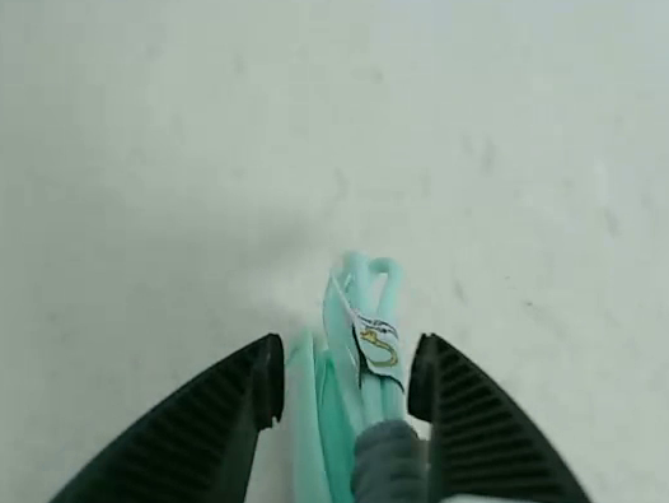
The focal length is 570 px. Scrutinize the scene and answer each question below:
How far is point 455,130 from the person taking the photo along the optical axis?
264mm

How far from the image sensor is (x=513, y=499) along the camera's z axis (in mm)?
83

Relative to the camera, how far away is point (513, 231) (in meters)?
0.26

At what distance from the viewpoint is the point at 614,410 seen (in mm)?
254

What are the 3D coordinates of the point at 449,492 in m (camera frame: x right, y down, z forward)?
(0.017, 0.036, 0.086)

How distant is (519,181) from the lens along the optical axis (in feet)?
0.85

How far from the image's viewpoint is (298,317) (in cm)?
27.9

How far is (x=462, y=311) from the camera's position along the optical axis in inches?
10.50

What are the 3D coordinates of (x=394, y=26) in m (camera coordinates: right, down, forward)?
(0.027, -0.103, 0.266)

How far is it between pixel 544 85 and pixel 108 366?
0.25 m

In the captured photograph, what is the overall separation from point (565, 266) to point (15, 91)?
29.0 centimetres

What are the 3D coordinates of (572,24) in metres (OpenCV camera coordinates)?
(0.104, -0.099, 0.257)

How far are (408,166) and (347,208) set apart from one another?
0.03m

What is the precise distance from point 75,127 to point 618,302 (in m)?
0.28

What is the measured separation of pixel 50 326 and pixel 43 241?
46 millimetres

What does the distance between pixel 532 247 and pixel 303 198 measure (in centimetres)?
10.8

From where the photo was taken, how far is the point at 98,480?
89 millimetres

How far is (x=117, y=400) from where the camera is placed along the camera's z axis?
0.980ft
